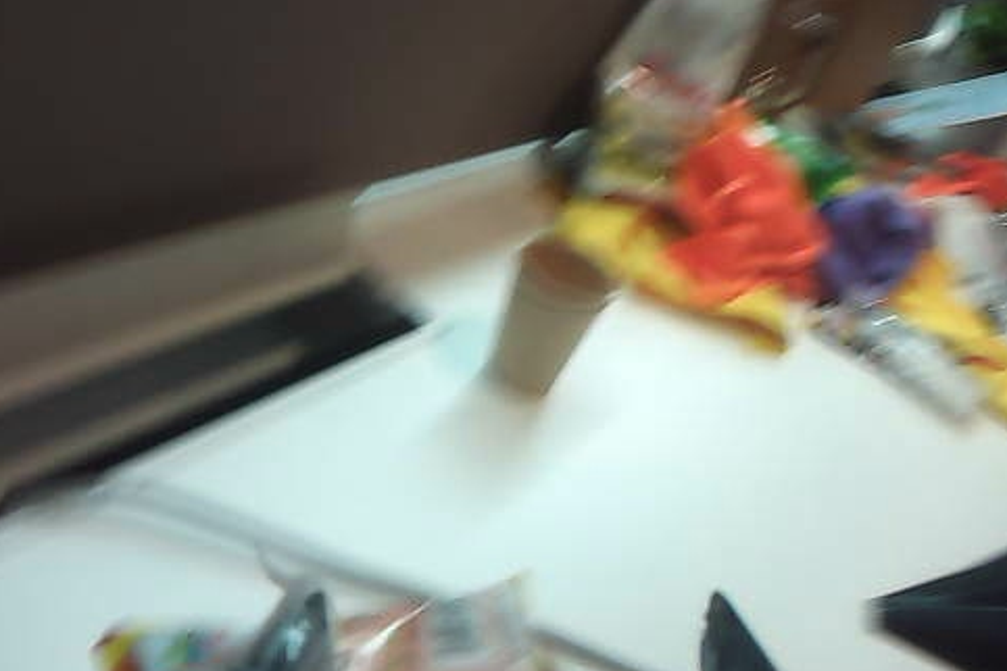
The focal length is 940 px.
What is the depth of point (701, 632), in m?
0.570
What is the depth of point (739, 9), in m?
0.906
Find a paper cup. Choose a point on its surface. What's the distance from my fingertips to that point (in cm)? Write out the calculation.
Where the fingertips would meet: pixel (513, 627), depth ≈ 9.5 cm
Paper cup: pixel (561, 288), depth ≈ 64.4 cm
Forward = object depth − fingertip depth = 64.4 − 9.5 = 54.9 cm
Right of the fingertips ≈ -2.1 cm
Down from the fingertips ≈ -1.0 cm
Distance = √(forward² + right² + down²) = √(54.9² + (-2.1)² + (-1.0)²) = 54.9 cm
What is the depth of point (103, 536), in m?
0.479
